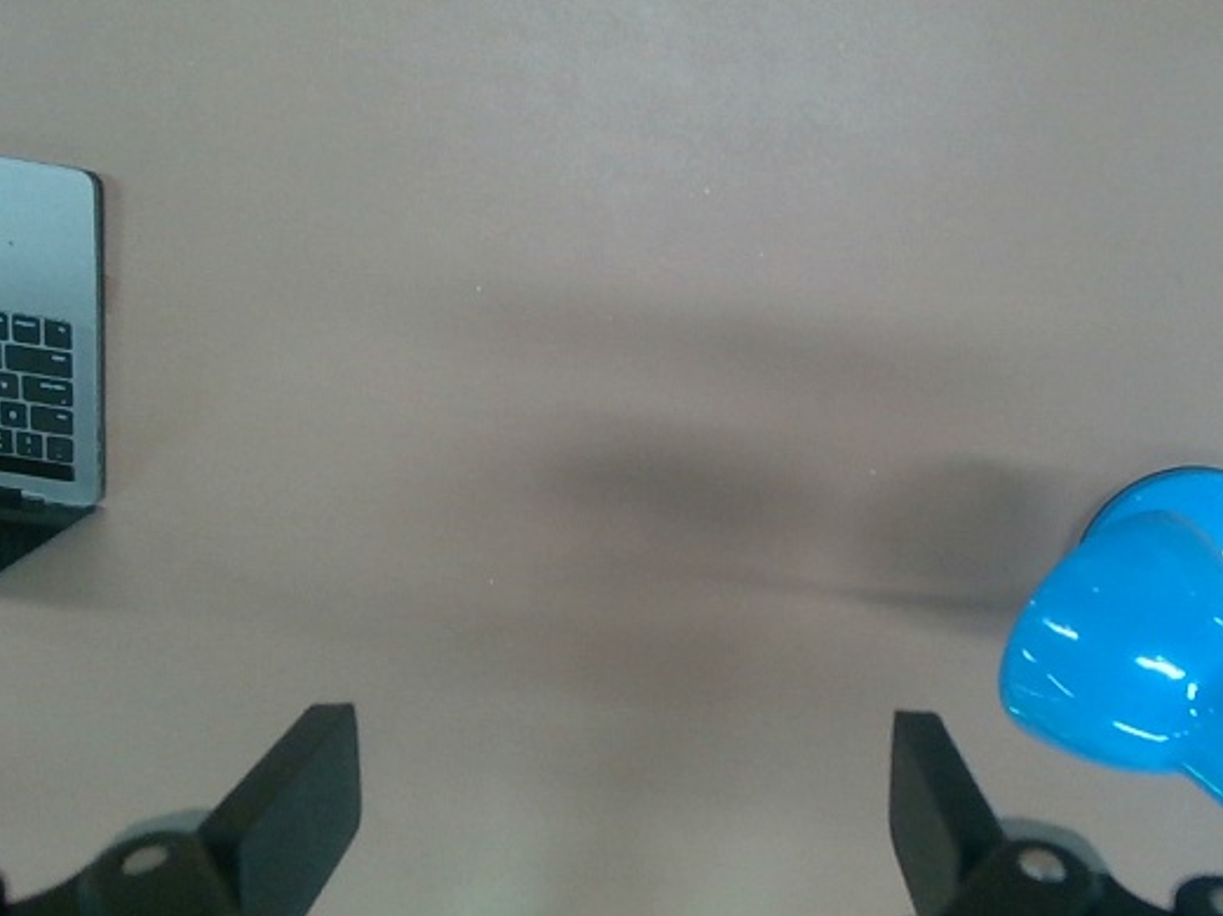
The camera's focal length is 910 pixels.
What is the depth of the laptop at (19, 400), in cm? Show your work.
True size ≈ 23.2 cm
Endpoints: (19, 160), (19, 557)
Size in pixels = 557 − 160 = 397 px
Depth = focal length × true size / size in pixels = 910 × 23.2 / 397 = 53.2 cm
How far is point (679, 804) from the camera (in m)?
0.64
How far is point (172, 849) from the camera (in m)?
0.11
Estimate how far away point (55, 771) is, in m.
0.63
